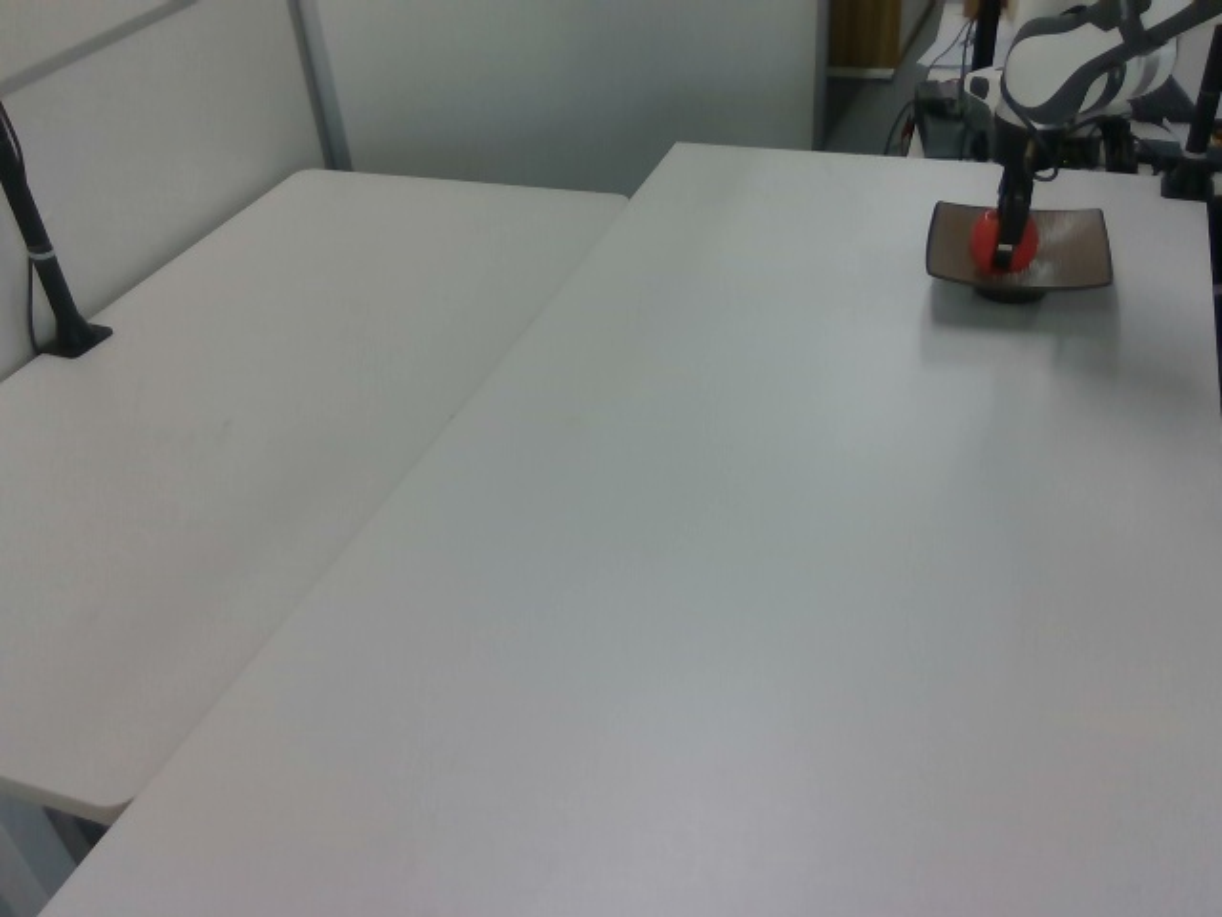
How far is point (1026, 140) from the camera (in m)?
1.31
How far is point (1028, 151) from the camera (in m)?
1.31
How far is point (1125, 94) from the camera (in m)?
1.17
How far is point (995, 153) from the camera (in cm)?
134.4
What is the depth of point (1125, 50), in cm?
106.6
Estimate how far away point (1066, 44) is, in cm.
110.8
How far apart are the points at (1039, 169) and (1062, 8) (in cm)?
18.3
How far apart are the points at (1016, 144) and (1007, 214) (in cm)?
7.8
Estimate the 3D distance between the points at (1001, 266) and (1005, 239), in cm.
5.5
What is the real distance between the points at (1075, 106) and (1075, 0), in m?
0.13
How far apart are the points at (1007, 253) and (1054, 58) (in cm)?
30.1
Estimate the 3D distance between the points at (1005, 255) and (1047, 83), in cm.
28.4
